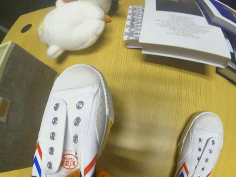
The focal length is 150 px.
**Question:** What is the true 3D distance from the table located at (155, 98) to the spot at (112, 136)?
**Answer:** approx. 12.8 centimeters

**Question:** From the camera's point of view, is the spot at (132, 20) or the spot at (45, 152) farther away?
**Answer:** the spot at (132, 20)

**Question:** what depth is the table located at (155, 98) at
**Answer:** approx. 30.4 centimeters

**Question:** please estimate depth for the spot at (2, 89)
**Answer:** approx. 17.9 centimeters

